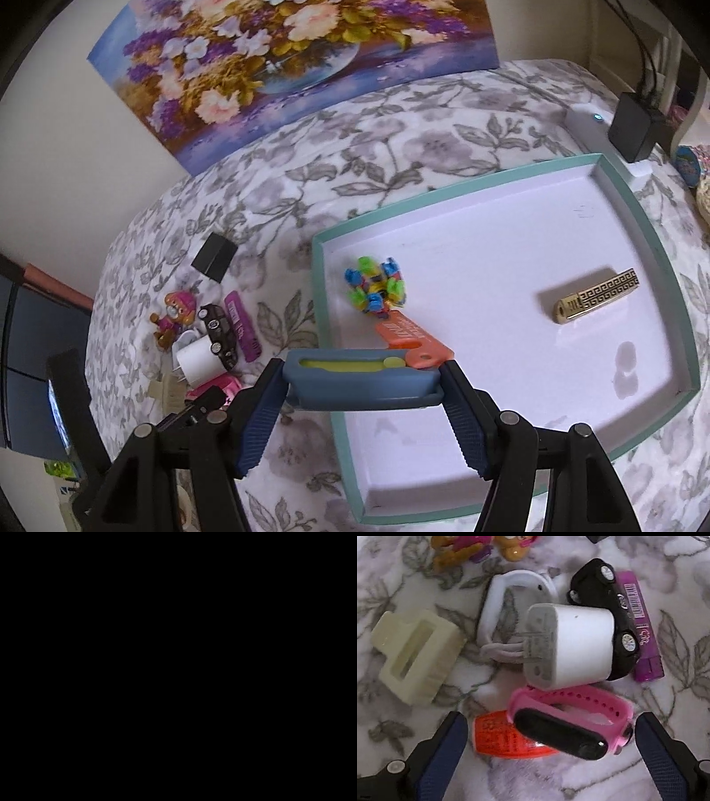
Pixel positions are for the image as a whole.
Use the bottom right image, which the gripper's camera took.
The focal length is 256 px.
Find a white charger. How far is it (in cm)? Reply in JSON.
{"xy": [571, 647], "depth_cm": 11.9}
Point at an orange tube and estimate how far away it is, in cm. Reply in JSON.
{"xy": [505, 736], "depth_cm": 12.5}
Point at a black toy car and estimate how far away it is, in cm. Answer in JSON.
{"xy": [611, 598], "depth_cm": 14.2}
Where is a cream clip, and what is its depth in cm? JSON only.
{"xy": [417, 657], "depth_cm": 12.5}
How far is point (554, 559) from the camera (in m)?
0.183
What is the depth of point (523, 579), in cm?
15.9
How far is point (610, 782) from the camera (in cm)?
13.9
